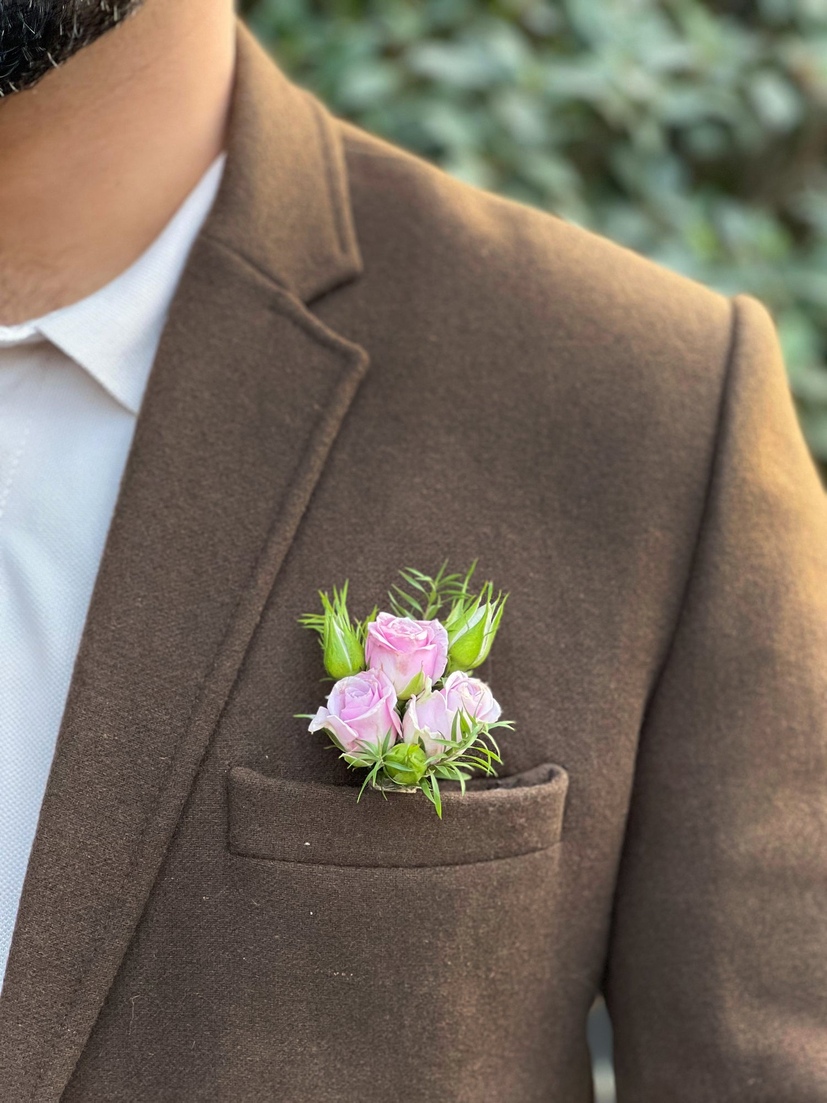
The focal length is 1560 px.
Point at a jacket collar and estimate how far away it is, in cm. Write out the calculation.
Location: (283, 182)
Opposite edges: (239, 23), (310, 301)
Size in the image = sqrt((310 - 239)^2 + (301 - 23)^2) = 287 px
Real size: about 10.3 cm
Depth = focal length * real size / size in the image = 1560 * 10.3 / 287 = 56.0 cm
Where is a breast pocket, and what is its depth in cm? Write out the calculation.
Location: (393, 823)
Opposite edges: (231, 823), (559, 819)
Size in the image = sqrt((559 - 231)^2 + (823 - 819)^2) = 328 px
Real size: about 10.5 cm
Depth = focal length * real size / size in the image = 1560 * 10.5 / 328 = 49.9 cm
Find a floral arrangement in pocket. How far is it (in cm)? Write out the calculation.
Location: (412, 681)
Opposite edges: (408, 790), (414, 571)
Size in the image = sqrt((414 - 408)^2 + (790 - 571)^2) = 219 px
Real size: about 6.8 cm
Depth = focal length * real size / size in the image = 1560 * 6.8 / 219 = 48.4 cm
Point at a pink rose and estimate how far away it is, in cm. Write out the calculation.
Location: (444, 709)
Opposite edges: (402, 734), (488, 688)
Size in the image = sqrt((488 - 402)^2 + (734 - 688)^2) = 98 px
Real size: about 3.0 cm
Depth = focal length * real size / size in the image = 1560 * 3.0 / 98 = 47.8 cm
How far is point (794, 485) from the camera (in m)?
0.555
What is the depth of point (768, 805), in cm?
53.6
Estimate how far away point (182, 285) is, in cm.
53.9
